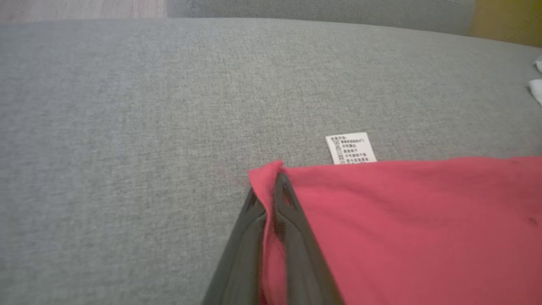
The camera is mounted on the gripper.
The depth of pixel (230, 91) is 12.4 cm.
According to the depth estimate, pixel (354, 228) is 9.5 cm from the camera.
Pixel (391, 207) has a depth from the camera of 10.2 cm.
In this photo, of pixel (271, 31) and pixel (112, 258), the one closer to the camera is pixel (112, 258).
